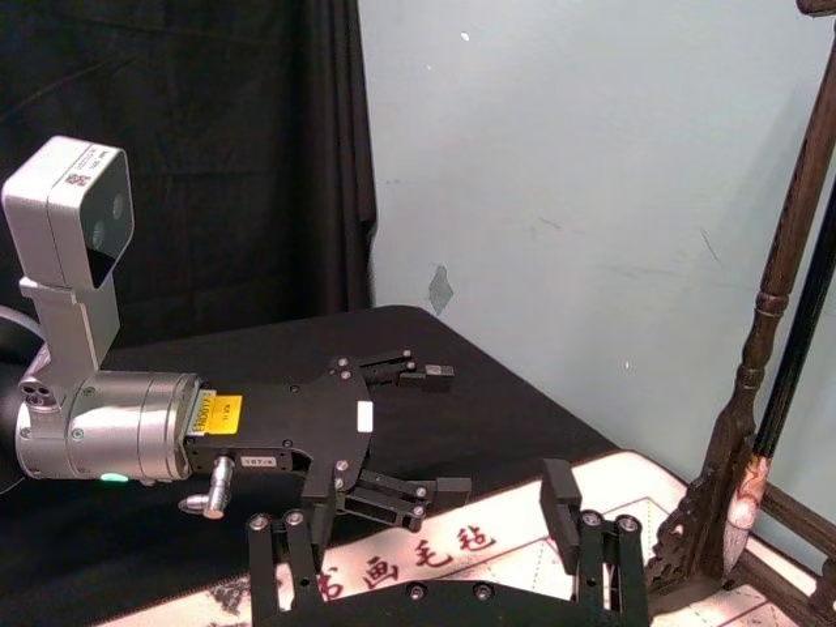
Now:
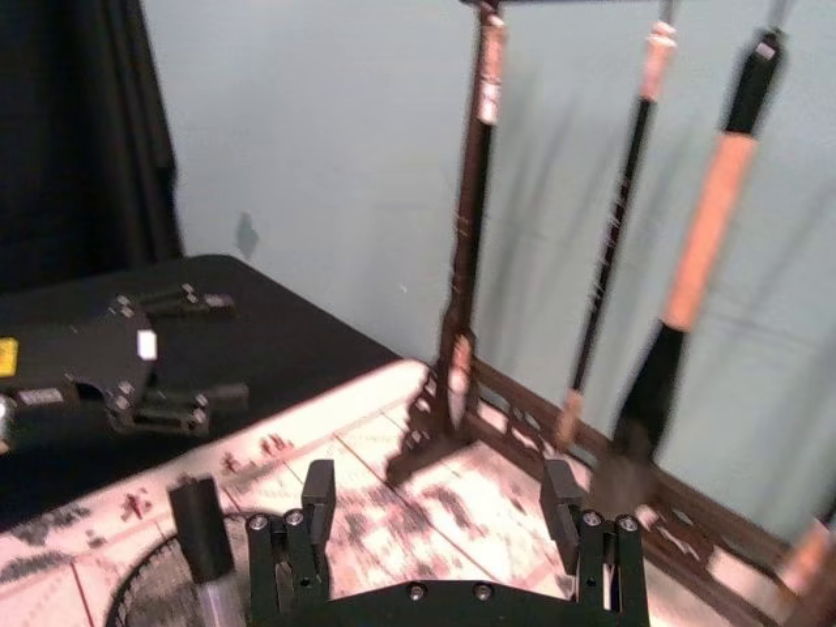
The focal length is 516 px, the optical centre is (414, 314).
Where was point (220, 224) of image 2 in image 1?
[412, 275]
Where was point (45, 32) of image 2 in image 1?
[284, 100]
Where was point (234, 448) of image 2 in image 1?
[430, 536]
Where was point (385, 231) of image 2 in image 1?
[609, 298]
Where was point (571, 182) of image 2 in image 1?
out of view
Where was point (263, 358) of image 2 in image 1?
[457, 427]
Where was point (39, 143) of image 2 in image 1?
[266, 196]
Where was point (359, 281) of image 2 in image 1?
[568, 351]
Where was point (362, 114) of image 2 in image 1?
[592, 166]
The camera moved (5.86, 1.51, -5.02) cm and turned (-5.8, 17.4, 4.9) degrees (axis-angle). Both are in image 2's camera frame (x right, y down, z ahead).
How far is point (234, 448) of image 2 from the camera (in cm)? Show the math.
In image 1: (430, 536)
Lens distortion: small
With the camera's turn undone = (430, 536) rotated by (5.8, -17.4, -4.9) degrees = (289, 487)
Parallax in x = 289 − 234 = 55 px
Pixels from centre = 289 − 414 = -125 px
Depth = (focal length × move right − pixels from centre × move ahead) / parallax = (516 × 5.86 − (-125) × (-5.02)) / 55 = (3023.76 − 627.5) / 55 = 2396.26 / 55 = 43.6 cm
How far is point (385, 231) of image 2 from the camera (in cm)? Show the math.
In image 1: (609, 298)
Lens distortion: small
With the camera's turn undone = (609, 298) rotated by (5.8, -17.4, -4.9) degrees = (441, 238)
Parallax in x = 441 − 385 = 56 px
Pixels from centre = 441 − 414 = 27 px
Depth = (focal length × move right − pixels from centre × move ahead) / parallax = (516 × 5.86 − 27 × (-5.02)) / 56 = (3023.76 − (-135.54)) / 56 = 3159.3 / 56 = 56.4 cm
